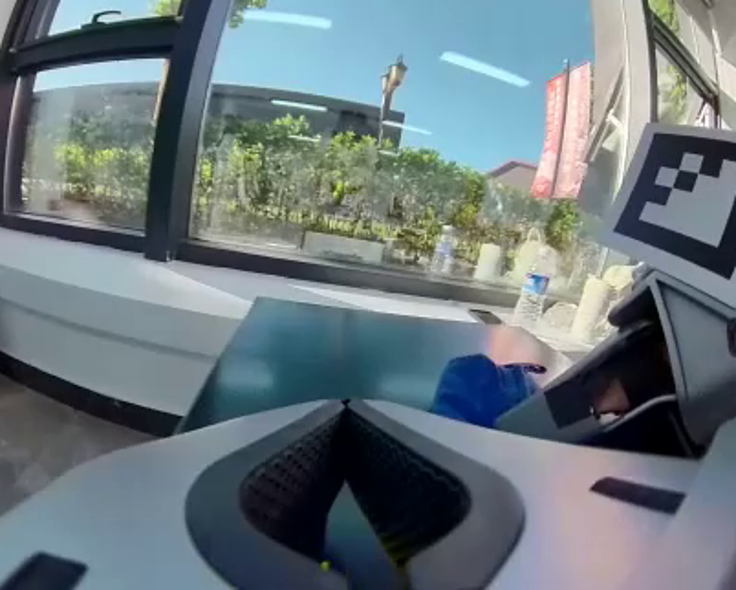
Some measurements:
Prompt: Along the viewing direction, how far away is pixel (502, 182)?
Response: ~91.0 centimetres.

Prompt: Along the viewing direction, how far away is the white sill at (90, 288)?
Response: ~41.2 centimetres.

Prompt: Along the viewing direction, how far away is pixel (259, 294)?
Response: ~61.4 centimetres.

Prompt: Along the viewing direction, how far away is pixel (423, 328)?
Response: ~36.9 centimetres.

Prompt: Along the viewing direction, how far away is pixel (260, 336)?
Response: ~26.5 centimetres.

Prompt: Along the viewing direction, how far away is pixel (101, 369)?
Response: ~48.0 centimetres.

